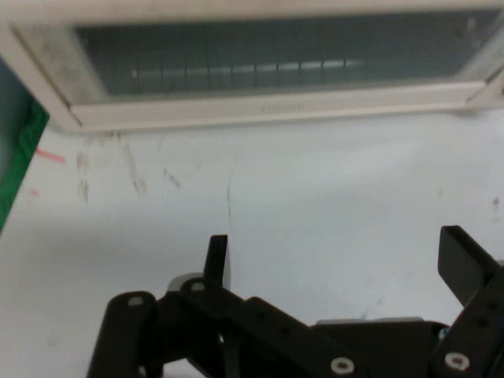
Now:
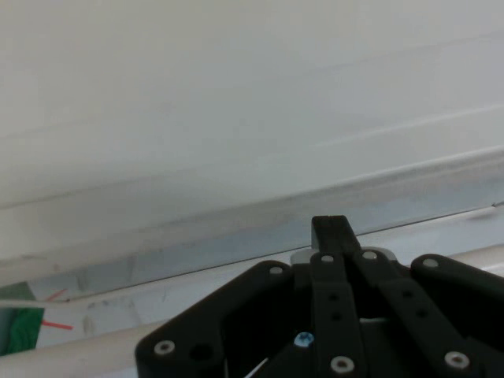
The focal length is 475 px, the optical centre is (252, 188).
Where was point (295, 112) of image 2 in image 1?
out of view
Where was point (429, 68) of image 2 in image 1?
out of view
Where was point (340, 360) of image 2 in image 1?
on the gripper
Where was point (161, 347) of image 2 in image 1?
on the gripper
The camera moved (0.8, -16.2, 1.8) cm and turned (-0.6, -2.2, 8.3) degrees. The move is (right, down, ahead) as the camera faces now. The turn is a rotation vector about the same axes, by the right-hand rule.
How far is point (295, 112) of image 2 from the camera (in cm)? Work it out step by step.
Same point in image 1: out of view, so can't triangulate
Depth by eye ≈ 21.7 cm
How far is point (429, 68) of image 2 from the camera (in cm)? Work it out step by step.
Same point in image 1: out of view, so can't triangulate
Depth by eye ≈ 21.9 cm
